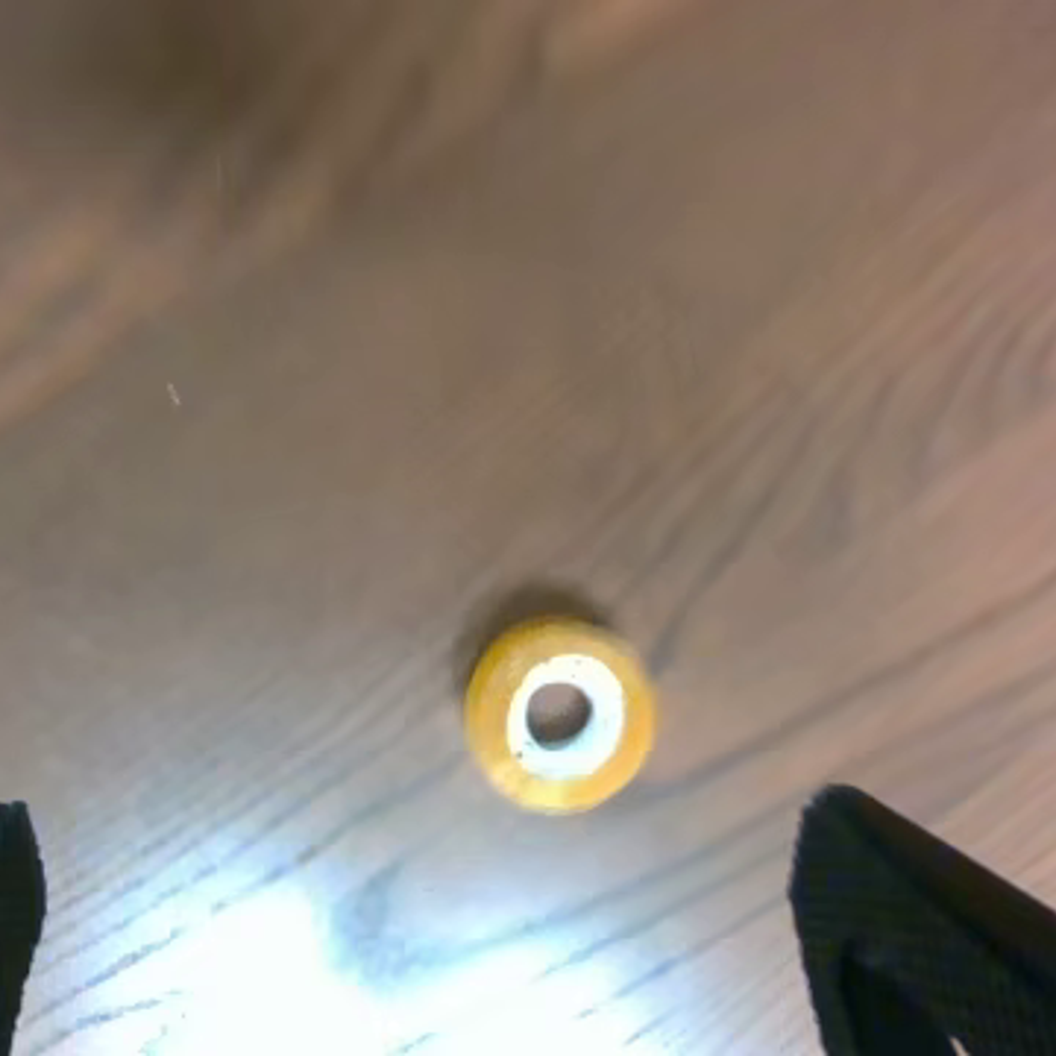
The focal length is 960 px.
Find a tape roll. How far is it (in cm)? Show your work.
Position in the image: (564, 772)
Endpoints: (560, 620), (560, 811)
Span in the image = 811 - 620 = 191 px
Actual span ~ 5.7 cm
Depth = focal length * actual span / span in the image = 960 * 5.7 / 191 = 28.6 cm
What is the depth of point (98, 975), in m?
0.29
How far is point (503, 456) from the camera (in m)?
0.30
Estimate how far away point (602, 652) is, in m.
0.28
